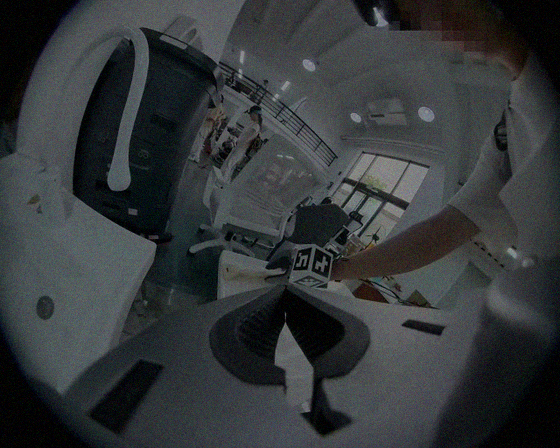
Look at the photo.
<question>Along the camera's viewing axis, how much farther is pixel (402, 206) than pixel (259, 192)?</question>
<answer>Roughly 2.79 m.</answer>
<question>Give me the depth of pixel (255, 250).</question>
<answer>Roughly 1.34 m.</answer>
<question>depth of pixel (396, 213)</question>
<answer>Roughly 3.66 m.</answer>
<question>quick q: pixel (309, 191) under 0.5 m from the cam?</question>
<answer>No.</answer>
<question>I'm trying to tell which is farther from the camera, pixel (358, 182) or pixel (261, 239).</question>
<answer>Pixel (358, 182).</answer>
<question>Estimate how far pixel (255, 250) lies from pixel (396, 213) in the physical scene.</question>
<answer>Roughly 4.80 m.</answer>
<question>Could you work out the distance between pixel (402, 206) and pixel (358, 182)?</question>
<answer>Roughly 2.20 m.</answer>
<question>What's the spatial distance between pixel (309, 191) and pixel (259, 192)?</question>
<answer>Roughly 0.31 m.</answer>
